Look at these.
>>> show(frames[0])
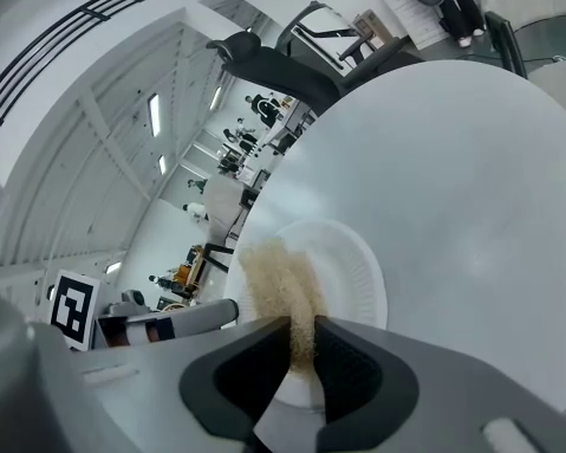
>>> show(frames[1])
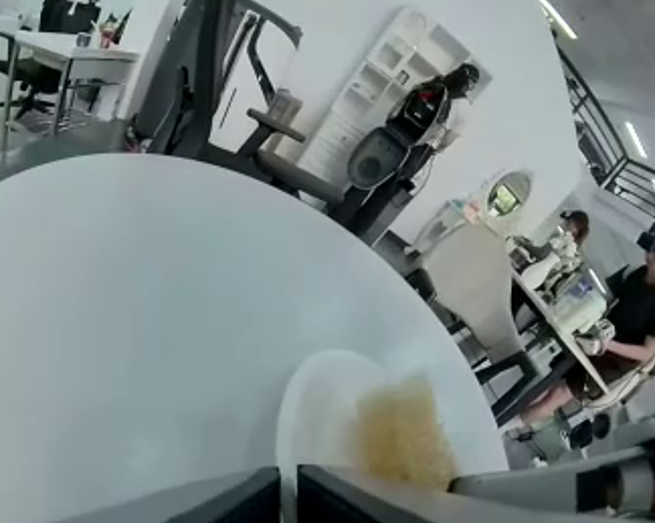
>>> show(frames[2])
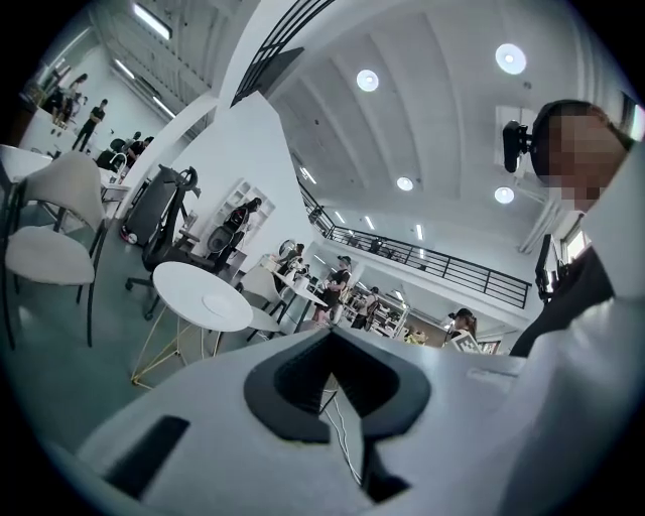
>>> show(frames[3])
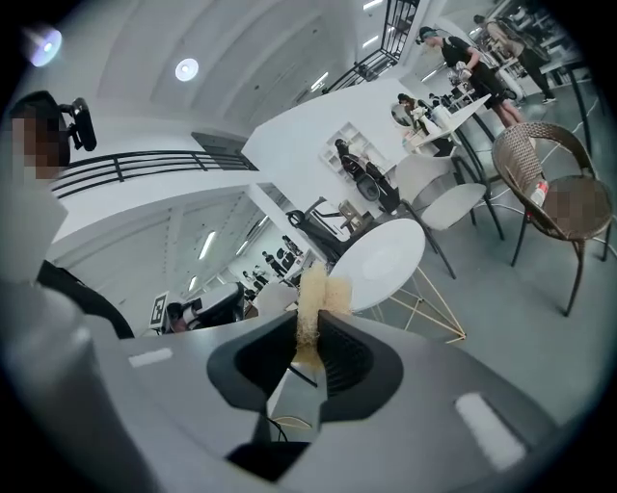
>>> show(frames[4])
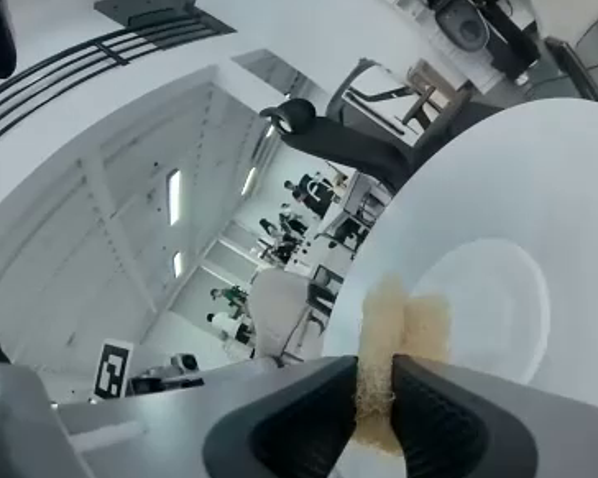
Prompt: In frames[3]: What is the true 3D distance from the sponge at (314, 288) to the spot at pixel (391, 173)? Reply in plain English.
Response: About 301.4 cm, straight-line.

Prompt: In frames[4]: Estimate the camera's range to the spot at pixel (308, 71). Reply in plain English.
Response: That's 273.7 cm.

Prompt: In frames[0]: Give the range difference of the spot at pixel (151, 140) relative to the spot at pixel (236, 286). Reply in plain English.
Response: That's about 294.2 cm.

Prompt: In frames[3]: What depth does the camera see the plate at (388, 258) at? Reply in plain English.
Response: 45.1 cm or so.

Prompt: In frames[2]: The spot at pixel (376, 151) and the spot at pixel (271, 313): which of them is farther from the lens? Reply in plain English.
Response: The spot at pixel (376, 151), I'd say.

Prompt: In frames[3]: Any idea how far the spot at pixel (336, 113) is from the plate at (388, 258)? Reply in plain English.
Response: Somewhere around 334.6 cm.

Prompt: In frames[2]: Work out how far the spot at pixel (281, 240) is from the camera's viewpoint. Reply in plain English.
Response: That's 378.6 cm.

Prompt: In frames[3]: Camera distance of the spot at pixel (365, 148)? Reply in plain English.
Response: Approximately 252.2 cm.

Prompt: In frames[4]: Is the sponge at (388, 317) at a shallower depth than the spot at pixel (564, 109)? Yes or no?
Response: Yes.

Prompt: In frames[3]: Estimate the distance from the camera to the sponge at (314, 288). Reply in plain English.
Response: Somewhere near 11.8 cm.

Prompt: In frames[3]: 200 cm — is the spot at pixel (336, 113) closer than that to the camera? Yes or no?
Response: No.

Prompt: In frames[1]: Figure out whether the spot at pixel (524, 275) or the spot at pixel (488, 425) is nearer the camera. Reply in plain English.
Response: The spot at pixel (488, 425) sits closer.

